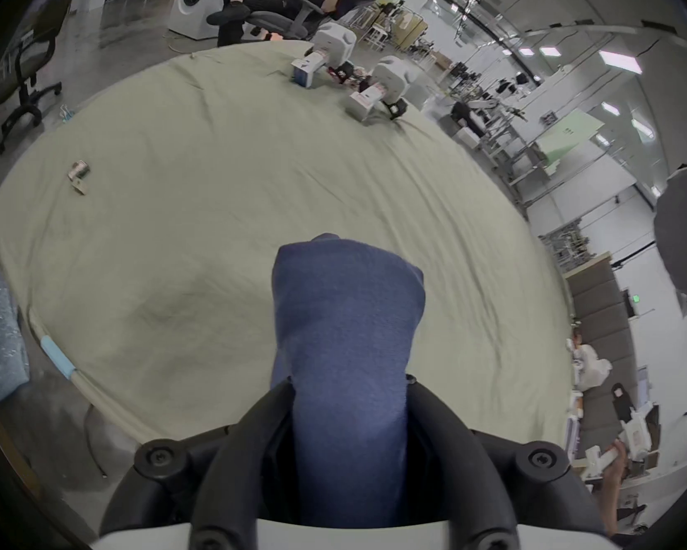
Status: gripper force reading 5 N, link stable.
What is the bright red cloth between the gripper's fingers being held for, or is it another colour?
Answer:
The cloth between the gripper's fingers is blue, not red.
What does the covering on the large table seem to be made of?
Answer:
Fabric
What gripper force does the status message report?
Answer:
5 N
Please compare the green sheet near (197,188) and the spot at pixel (424,241) and say which is nearer to the camera.
Answer:
The green sheet near (197,188)
How much distance lies between the green sheet near (197,188) and the spot at pixel (490,279), point to point?
Answer:
Approximately 0.588 metres
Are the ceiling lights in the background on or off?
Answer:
On
